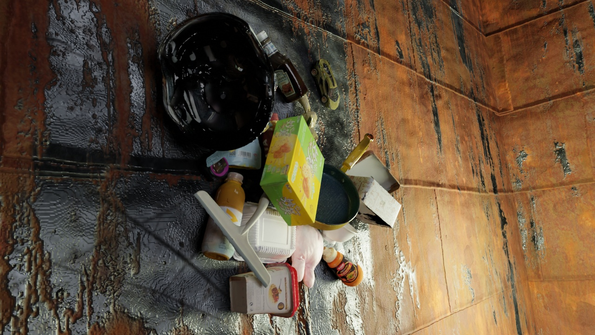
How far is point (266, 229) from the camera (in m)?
0.97
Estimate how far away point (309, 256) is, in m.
1.05
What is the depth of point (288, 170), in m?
0.95
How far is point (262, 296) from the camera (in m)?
0.87
